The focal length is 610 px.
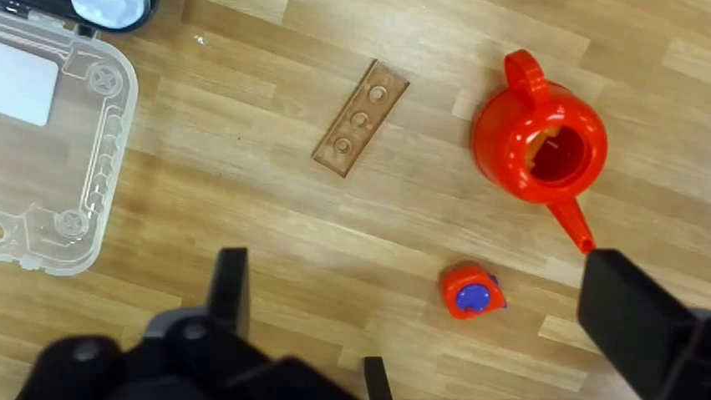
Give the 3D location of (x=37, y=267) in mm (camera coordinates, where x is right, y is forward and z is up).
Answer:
(-332, 615, -71)

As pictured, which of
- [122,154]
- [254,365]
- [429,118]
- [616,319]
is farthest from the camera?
[429,118]

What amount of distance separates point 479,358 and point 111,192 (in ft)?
1.461

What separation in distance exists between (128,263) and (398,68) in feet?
1.155

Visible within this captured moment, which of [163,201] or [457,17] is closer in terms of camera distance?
[457,17]

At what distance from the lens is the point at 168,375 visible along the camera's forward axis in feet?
0.356

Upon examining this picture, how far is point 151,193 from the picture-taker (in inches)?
24.59

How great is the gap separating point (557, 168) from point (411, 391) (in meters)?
0.317

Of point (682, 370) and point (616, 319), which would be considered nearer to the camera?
point (682, 370)

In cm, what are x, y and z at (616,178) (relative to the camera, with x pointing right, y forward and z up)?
(26.6, 65.5, 2.2)

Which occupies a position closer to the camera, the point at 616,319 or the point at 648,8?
the point at 616,319

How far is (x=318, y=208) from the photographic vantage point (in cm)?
64.4

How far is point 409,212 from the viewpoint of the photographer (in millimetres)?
652

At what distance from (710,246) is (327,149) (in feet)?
1.388

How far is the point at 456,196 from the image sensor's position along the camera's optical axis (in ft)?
2.133

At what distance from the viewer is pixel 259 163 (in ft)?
2.046

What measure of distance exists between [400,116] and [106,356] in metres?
0.533

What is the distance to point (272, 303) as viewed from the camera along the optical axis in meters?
0.677

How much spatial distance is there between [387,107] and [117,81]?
0.872ft

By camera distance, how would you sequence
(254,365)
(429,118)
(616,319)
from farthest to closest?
(429,118)
(616,319)
(254,365)

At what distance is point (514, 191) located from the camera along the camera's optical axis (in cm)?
57.6

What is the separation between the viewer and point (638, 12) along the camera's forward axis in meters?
0.600

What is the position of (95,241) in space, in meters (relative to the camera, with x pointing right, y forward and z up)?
(-0.267, 0.611, -0.043)
